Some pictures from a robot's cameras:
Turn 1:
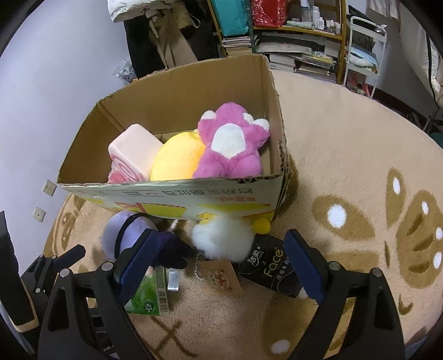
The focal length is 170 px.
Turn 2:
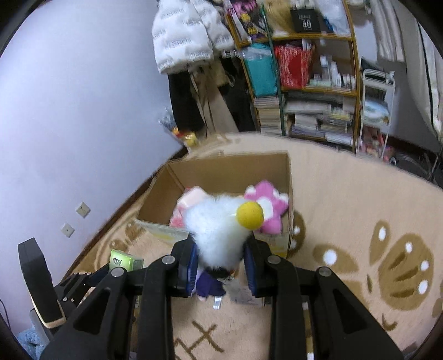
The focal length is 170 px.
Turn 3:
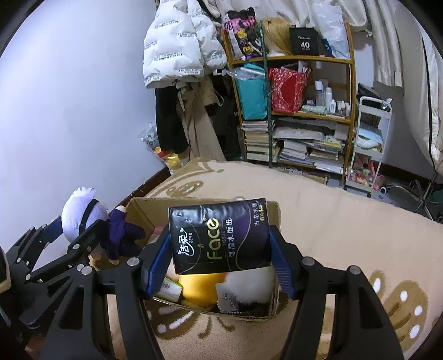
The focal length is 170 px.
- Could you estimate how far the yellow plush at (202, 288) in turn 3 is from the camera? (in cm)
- 19.4 cm.
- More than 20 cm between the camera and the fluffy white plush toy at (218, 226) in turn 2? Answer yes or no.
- No.
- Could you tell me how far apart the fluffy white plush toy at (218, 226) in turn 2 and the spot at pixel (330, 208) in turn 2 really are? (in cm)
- 28.4 cm.
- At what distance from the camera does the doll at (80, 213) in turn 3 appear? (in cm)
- 12.8 cm.
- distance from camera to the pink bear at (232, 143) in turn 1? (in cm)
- 15.9 cm.
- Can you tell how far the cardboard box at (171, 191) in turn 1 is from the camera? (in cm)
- 10.3 cm.
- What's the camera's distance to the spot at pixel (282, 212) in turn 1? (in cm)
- 17.8 cm.
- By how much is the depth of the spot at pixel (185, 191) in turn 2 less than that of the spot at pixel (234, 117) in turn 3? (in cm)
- 69.3 cm.
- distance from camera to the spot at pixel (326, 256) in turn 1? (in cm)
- 14.4 cm.
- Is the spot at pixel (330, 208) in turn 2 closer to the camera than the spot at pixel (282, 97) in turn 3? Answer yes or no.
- Yes.
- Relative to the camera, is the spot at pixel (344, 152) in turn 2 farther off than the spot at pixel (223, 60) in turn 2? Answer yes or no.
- No.
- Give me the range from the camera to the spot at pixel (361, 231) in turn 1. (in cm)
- 14.2 cm.
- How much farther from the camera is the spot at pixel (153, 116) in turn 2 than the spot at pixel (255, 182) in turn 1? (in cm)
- 105.8 cm.
